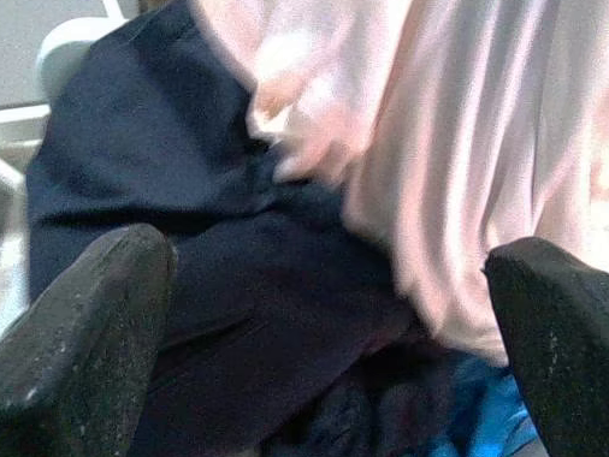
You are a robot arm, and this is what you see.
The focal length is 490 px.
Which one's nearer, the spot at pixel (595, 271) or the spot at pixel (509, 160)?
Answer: The spot at pixel (595, 271).
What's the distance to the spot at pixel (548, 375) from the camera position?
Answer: ~3in.
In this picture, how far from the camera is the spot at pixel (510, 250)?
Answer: ~4in.
